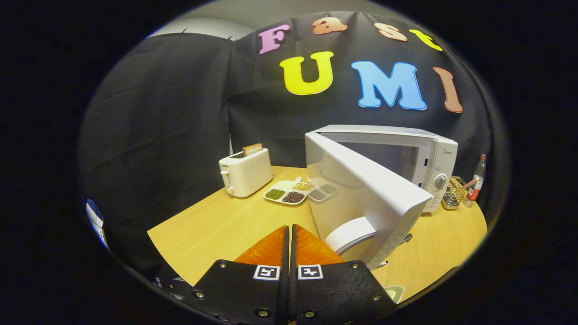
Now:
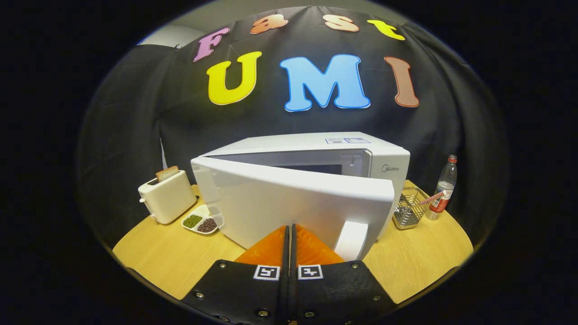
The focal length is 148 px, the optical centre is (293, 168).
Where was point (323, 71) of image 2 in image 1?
[389, 76]
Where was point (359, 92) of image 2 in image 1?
[418, 96]
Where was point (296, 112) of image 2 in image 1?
[368, 108]
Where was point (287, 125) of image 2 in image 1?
[360, 118]
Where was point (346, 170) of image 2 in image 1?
[420, 151]
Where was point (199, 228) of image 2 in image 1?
[285, 200]
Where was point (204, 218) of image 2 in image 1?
[287, 191]
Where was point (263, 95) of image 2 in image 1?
[335, 90]
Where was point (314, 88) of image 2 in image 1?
[382, 89]
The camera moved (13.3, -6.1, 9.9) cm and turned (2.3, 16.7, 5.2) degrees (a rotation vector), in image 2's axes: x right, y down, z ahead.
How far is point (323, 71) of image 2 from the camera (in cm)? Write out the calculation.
Match in image 1: (389, 76)
Lens distortion: too large to triangulate
Estimated depth: about 47.1 cm
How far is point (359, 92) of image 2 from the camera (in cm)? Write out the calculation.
Match in image 1: (418, 96)
Lens distortion: too large to triangulate
Estimated depth: about 47.3 cm
